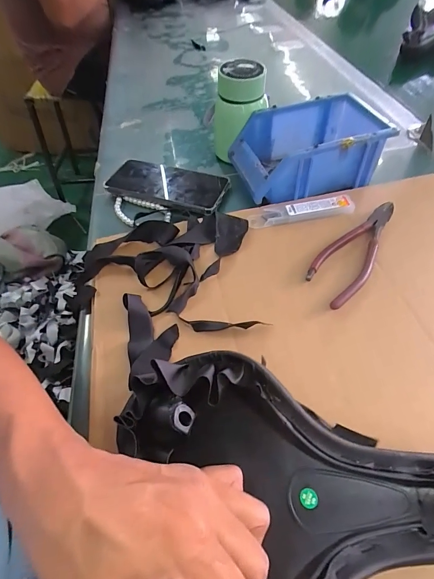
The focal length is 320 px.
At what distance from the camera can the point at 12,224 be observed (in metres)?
1.379

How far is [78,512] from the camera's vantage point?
0.439 feet

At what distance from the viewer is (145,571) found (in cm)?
12.8

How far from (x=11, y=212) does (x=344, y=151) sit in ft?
4.723

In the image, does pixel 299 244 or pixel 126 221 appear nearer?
pixel 299 244

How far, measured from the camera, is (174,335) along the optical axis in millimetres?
299

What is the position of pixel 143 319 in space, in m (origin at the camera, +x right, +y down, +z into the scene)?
(-0.069, 0.028, 0.301)

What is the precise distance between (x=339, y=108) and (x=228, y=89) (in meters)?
0.162

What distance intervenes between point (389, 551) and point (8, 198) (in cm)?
178.0

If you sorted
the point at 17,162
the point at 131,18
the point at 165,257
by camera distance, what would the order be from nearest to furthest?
the point at 165,257 → the point at 131,18 → the point at 17,162

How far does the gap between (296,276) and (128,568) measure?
0.888 ft

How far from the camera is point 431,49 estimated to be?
30.50 inches

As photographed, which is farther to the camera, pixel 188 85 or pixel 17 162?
pixel 17 162

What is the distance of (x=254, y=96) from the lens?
43.9 centimetres

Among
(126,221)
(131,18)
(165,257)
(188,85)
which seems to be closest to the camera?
(165,257)

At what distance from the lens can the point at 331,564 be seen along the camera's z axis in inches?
6.55

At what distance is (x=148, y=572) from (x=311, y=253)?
0.977ft

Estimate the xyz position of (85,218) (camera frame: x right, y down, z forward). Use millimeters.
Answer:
(-694, -374, 1715)

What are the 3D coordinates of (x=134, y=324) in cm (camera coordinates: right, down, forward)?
(-7.6, 3.3, 29.9)

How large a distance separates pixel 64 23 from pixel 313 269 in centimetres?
149.2

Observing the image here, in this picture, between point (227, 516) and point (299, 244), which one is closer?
point (227, 516)

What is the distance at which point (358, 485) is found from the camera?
7.60 inches

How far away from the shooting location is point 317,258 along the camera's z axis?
0.339m
